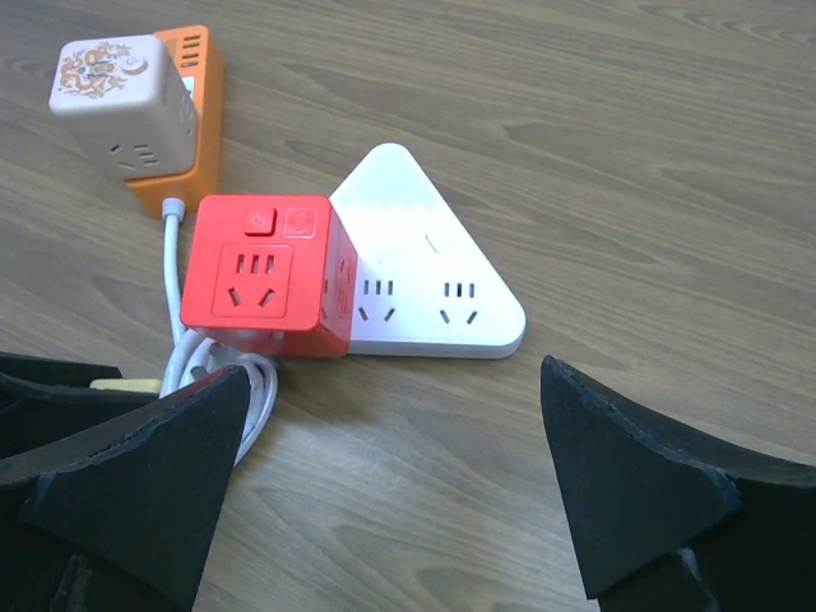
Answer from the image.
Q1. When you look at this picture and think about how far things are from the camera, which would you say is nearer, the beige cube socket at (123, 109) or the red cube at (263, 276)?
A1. The red cube, by the look of it.

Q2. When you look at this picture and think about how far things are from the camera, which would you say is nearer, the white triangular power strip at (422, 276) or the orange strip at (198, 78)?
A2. The white triangular power strip, by the look of it.

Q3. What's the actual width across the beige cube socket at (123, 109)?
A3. Best guess: 7.4 centimetres.

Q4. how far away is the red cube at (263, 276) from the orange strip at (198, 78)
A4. About 23.3 centimetres apart.

